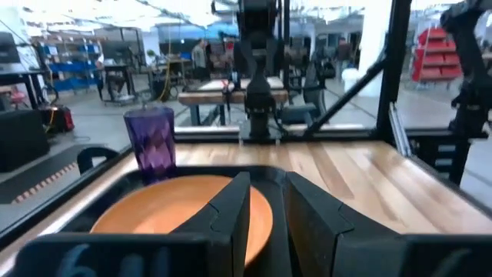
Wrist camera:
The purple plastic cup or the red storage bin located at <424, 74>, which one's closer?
The purple plastic cup is nearer.
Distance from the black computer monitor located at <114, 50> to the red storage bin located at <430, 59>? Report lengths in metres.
About 6.521 m.
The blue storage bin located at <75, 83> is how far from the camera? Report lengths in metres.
Approximately 5.078 m.
